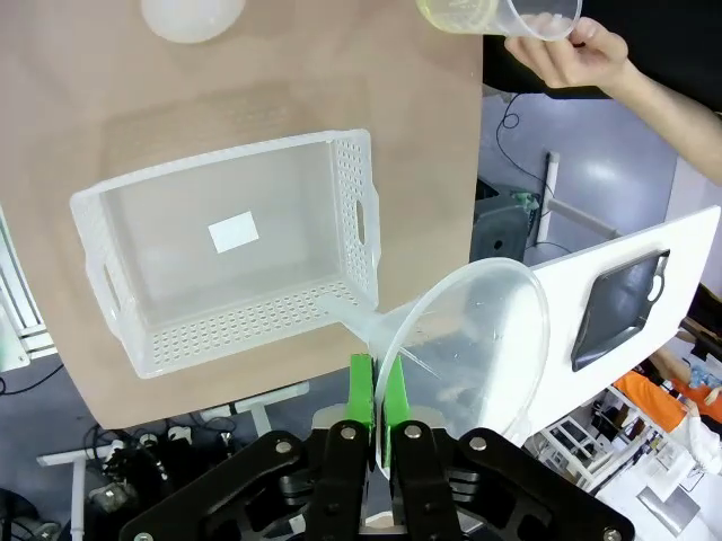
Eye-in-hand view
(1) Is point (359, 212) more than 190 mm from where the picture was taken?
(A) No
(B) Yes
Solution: (B)
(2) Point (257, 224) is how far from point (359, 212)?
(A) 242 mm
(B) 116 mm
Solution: (B)
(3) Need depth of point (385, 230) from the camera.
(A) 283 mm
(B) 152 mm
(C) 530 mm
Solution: (C)
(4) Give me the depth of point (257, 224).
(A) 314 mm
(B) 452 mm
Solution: (B)
